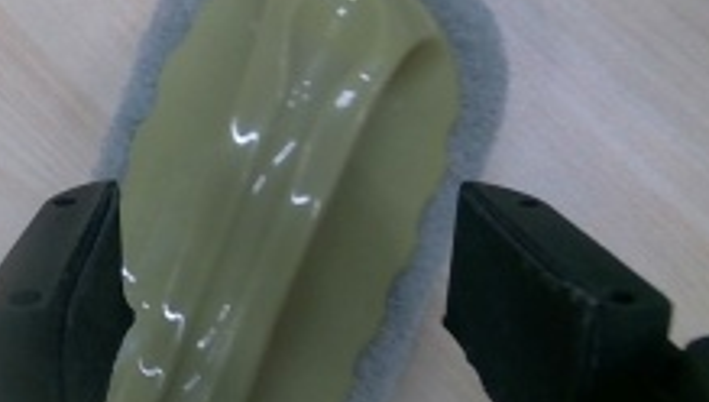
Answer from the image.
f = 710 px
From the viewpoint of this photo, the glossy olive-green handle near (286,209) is 4.7 inches away.
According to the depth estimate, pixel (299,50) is 4.6 inches from the camera.
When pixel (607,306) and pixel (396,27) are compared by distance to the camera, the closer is pixel (607,306).
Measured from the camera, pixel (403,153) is 5.6 inches away.
